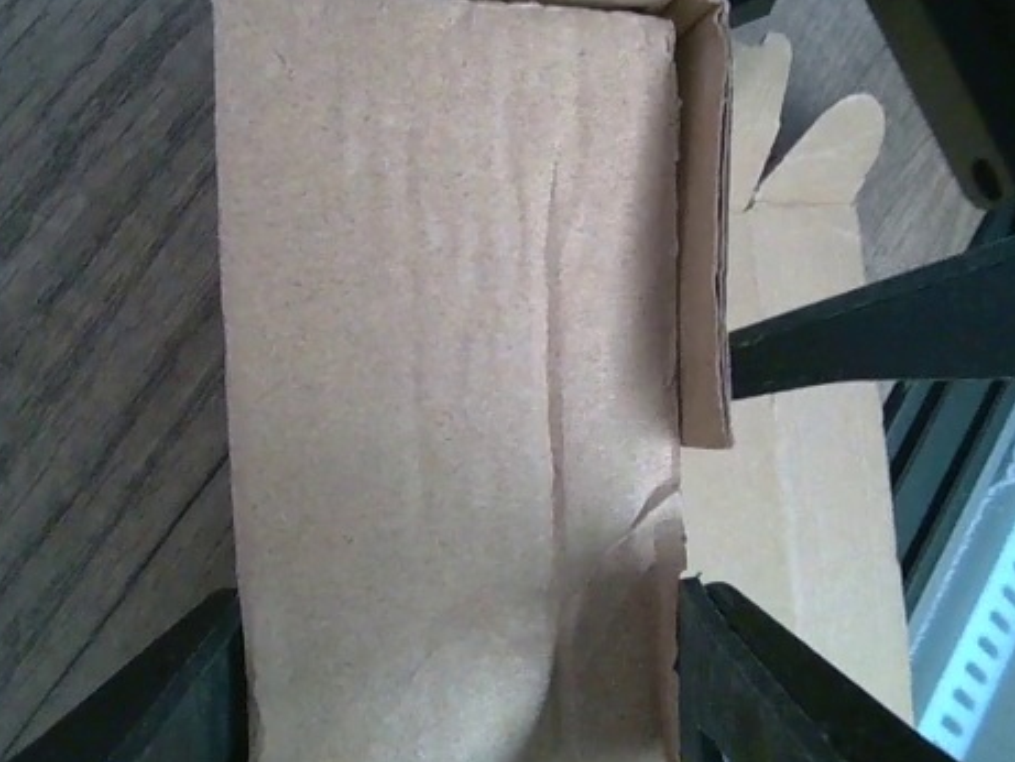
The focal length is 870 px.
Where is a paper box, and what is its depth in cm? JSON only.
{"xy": [472, 139], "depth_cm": 8.8}
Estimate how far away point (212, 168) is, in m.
0.17
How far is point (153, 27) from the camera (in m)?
0.17
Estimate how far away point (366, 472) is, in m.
0.08
